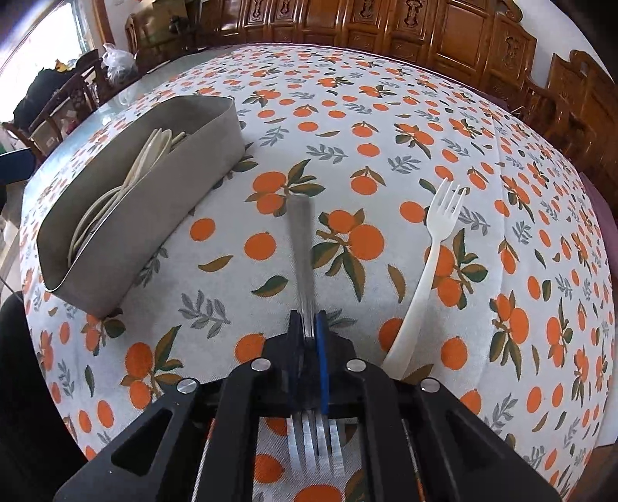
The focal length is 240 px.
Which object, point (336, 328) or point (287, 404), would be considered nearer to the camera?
point (287, 404)

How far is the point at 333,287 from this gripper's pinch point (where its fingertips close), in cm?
2.7

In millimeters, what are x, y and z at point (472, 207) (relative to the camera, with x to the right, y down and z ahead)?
(144, -47, 169)

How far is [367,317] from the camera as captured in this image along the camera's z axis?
0.131m

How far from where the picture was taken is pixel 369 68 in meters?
0.341

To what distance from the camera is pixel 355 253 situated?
0.492ft

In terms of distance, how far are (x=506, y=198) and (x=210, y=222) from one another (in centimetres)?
28.2

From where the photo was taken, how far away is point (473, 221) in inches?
6.37

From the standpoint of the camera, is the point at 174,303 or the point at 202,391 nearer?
the point at 202,391

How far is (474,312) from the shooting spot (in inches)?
5.03

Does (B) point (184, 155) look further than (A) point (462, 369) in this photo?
Yes

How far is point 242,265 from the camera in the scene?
0.486 feet

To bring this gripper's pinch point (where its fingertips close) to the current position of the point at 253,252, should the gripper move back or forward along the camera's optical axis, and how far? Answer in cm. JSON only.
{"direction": "forward", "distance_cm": 2.3}

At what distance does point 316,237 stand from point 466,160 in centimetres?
19.8

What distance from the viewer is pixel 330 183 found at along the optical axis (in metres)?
0.180

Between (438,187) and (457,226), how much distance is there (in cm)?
4.2

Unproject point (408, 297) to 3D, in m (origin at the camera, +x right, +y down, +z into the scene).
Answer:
(0.061, 0.023, 0.135)

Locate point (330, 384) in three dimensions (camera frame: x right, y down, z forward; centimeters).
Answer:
(0.8, 4.2, 7.4)

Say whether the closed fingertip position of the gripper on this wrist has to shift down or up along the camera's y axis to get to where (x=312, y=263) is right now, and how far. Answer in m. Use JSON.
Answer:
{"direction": "up", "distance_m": 0.035}

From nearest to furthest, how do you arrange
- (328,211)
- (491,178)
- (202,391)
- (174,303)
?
1. (202,391)
2. (174,303)
3. (328,211)
4. (491,178)

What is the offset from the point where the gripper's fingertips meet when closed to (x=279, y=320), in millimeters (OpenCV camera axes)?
(-17, -2, 2)

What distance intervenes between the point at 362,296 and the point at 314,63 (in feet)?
1.534

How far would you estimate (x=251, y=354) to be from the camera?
0.122 metres

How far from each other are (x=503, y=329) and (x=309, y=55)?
59.5 cm

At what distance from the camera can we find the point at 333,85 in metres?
0.283

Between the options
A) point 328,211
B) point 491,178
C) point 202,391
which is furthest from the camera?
point 491,178

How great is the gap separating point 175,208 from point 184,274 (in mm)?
51
